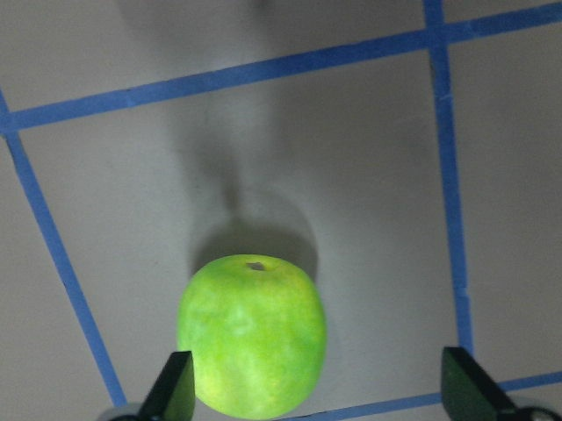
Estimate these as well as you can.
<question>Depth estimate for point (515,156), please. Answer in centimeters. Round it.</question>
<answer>23 centimeters</answer>
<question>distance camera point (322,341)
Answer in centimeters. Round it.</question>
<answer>22 centimeters</answer>
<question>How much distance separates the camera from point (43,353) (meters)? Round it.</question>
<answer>0.26 meters</answer>
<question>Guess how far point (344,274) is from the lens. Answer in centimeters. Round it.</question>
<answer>25 centimeters</answer>
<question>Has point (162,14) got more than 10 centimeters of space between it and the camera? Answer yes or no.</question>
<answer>yes</answer>
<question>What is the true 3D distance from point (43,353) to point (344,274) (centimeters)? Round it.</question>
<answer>20 centimeters</answer>
